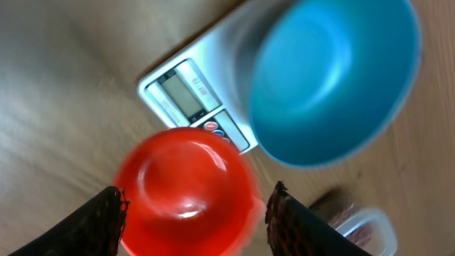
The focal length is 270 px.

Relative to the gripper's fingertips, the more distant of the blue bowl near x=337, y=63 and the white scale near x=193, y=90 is the blue bowl.
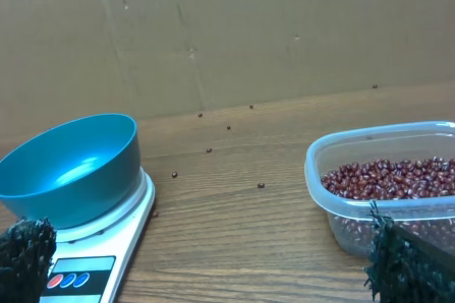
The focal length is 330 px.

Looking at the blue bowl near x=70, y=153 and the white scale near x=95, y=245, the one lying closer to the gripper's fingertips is the white scale.
